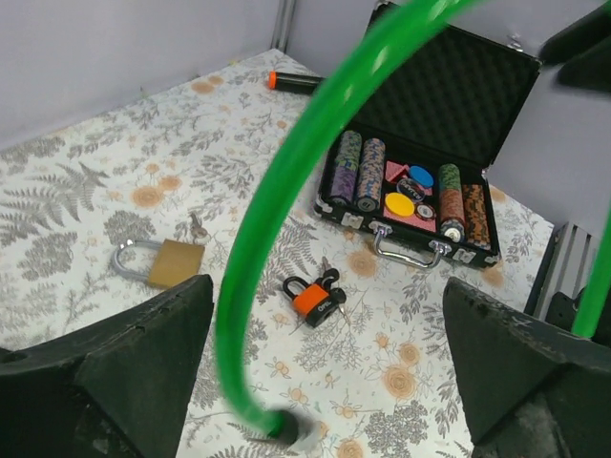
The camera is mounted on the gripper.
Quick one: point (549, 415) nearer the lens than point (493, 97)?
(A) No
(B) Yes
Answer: B
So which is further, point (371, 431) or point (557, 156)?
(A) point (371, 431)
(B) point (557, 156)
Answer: B
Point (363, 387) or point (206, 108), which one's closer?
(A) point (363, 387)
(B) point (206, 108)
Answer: A
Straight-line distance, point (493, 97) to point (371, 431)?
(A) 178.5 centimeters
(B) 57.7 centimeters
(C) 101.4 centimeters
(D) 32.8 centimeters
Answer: B
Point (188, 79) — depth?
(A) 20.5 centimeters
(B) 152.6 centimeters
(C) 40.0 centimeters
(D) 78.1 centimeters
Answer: D
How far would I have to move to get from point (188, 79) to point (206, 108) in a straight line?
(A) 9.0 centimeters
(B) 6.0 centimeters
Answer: A
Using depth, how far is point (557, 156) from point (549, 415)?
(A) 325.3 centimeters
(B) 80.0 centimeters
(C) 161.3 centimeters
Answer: B
